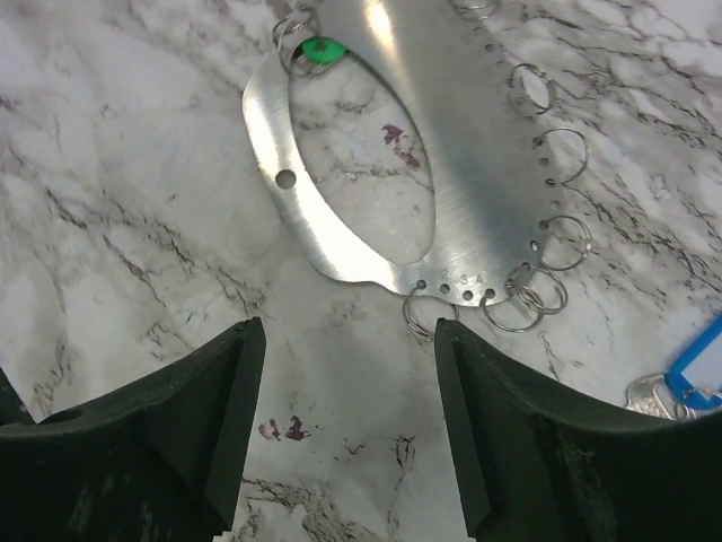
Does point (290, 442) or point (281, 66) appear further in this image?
point (281, 66)

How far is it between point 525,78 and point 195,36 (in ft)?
0.525

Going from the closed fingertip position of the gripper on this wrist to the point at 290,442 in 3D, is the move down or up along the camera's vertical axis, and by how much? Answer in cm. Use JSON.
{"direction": "down", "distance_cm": 5.1}

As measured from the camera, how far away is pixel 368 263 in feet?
0.629

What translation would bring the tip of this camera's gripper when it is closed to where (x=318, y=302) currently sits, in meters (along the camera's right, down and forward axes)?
(-0.014, -0.007, 0.043)

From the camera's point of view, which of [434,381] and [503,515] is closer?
[503,515]

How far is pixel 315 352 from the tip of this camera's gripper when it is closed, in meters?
0.045

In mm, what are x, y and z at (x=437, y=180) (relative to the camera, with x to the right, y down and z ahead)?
(32, -41, 194)

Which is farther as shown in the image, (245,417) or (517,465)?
(245,417)

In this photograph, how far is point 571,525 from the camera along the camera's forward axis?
5.9 cm

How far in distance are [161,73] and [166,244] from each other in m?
0.087

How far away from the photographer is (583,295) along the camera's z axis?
0.180 meters

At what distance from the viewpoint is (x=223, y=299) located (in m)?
0.197

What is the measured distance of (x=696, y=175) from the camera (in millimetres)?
182

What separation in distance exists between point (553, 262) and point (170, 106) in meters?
0.191

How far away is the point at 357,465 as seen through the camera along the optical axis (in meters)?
0.181

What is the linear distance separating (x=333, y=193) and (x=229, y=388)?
108 millimetres

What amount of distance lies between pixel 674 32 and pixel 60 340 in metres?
0.309

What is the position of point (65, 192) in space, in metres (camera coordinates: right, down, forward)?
(-0.146, -0.040, 0.213)

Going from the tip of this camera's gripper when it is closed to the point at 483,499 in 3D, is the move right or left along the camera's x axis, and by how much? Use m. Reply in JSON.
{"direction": "right", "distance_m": 0.031}

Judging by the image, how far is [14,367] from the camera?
20.4cm

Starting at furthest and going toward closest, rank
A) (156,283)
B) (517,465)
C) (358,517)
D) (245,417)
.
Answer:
(156,283)
(358,517)
(245,417)
(517,465)

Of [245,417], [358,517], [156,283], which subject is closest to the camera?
[245,417]

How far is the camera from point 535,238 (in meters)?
0.185

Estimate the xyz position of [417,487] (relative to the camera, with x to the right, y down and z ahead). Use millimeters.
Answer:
(22, 86, 177)

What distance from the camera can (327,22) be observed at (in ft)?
0.690

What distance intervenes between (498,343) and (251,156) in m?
0.138
